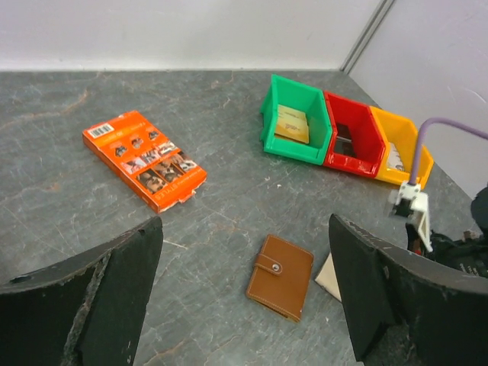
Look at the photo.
the brown wallet aperture needed: 3 in
range to the brown wallet: 16 in
